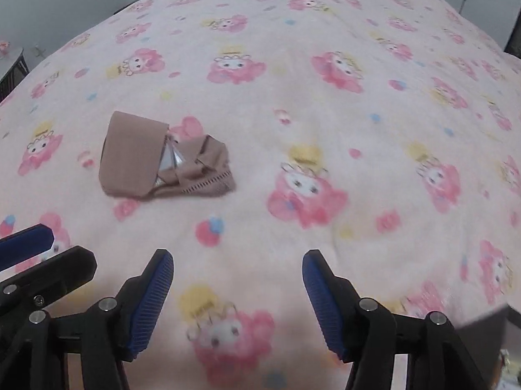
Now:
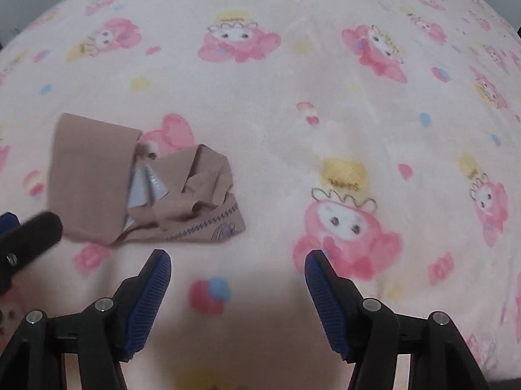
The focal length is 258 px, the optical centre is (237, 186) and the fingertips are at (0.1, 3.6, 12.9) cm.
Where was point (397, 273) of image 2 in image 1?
[346, 218]
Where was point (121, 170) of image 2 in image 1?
[155, 148]
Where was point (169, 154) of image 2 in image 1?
[186, 140]
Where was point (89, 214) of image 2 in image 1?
[130, 178]
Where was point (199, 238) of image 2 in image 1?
[204, 192]
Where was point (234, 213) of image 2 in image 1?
[229, 176]
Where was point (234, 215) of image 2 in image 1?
[228, 177]
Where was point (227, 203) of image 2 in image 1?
[224, 169]
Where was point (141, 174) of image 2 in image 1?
[169, 149]
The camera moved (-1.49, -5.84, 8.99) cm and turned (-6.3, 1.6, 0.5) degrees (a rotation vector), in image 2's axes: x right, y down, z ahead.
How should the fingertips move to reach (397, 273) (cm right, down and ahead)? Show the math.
In image 1: (346, 218)
Lens distortion: too large to triangulate
Depth by eye: about 16.4 cm
Right of the camera: about 12.4 cm
Down from the camera: about 6.7 cm
Offset = (right, down, depth) - fingertips = (12.4, 6.7, 16.4) - (0.1, 3.6, 12.9) = (12.3, 3.1, 3.5) cm
Would the fingertips close on that exact spot? no
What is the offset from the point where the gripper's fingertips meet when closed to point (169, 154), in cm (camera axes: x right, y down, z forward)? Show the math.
In image 1: (186, 140)
Lens distortion: small
Corrected for the turn = (186, 140) rotated by (6.3, -1.6, -0.5) degrees = (176, 110)
Shift in y = 110 - 154 = -44 px
Pixels from centre = 110 - 186 = -76 px
Depth = (focal length * move down - pixels from centre * move ahead) / shift = (258 * (-5.84) - (-76) * 8.99) / (-44) = (-1506.72 - (-683.24)) / (-44) = -823.48 / (-44) = 18.7 cm
Right of the camera: about -5.2 cm
Down from the camera: about -2.4 cm
Offset = (right, down, depth) - fingertips = (-5.2, -2.4, 18.7) - (0.1, 3.6, 12.9) = (-5.3, -6.0, 5.8) cm
Would the fingertips close on that exact spot? no
